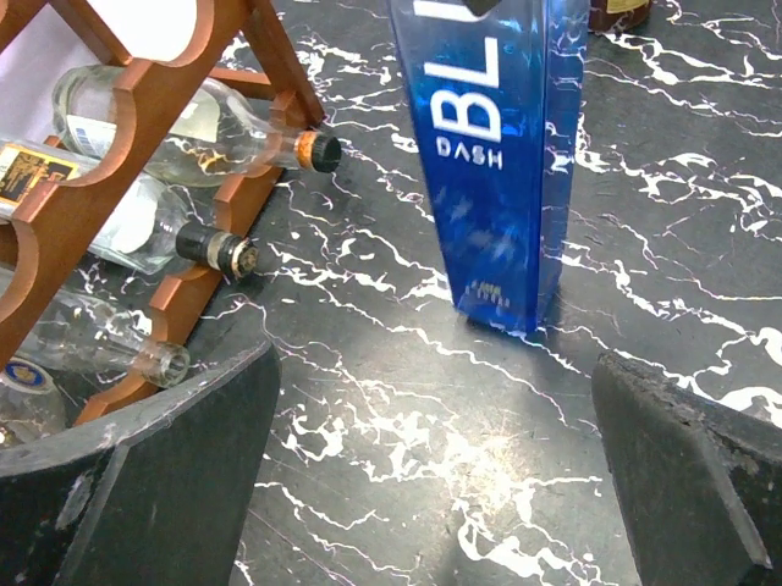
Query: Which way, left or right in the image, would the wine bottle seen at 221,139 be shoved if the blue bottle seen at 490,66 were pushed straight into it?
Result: left
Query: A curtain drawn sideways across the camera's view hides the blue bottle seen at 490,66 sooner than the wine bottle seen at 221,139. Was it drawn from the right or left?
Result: right
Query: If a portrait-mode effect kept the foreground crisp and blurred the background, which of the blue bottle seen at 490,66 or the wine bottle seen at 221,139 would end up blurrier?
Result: the wine bottle
